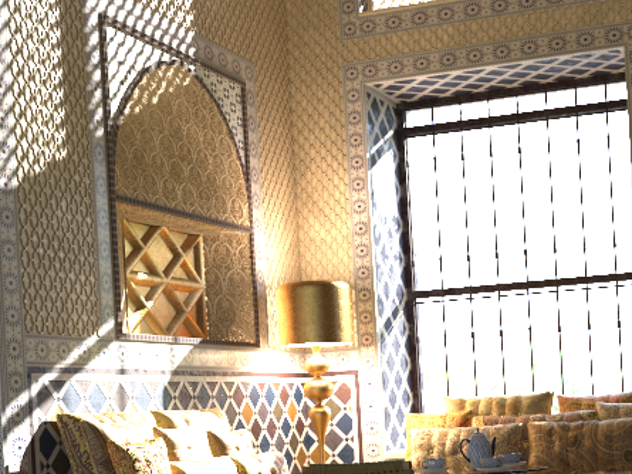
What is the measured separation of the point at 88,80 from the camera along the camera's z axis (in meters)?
10.6

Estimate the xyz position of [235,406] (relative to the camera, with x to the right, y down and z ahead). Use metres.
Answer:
(-0.78, 1.62, 12.14)

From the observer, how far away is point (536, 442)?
38.5 ft

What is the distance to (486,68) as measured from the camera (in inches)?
522

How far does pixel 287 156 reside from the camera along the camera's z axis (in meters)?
13.8

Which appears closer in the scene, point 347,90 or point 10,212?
point 10,212

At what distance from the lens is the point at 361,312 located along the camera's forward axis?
1344cm

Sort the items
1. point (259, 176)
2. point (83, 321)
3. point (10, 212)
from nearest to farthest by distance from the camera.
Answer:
point (10, 212) → point (83, 321) → point (259, 176)

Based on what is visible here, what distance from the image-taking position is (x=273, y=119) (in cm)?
1363

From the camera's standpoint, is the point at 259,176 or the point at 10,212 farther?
the point at 259,176

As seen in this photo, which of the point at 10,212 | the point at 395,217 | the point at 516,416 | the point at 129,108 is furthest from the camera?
the point at 395,217

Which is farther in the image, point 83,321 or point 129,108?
point 129,108

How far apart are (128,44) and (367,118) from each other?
3.28 metres

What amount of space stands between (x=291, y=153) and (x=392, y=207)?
1.25 meters

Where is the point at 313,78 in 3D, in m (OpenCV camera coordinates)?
(-0.01, -1.68, 13.98)

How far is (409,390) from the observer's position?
46.1 ft

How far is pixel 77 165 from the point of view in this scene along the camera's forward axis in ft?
33.9

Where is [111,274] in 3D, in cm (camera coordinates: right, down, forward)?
(-165, 32, 1056)

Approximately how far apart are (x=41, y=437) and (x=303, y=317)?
11.8 ft

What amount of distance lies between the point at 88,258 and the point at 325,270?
3.86 metres

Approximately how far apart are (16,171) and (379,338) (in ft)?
16.2

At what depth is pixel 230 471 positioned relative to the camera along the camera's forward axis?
1036cm

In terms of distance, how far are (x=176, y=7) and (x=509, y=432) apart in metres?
4.99
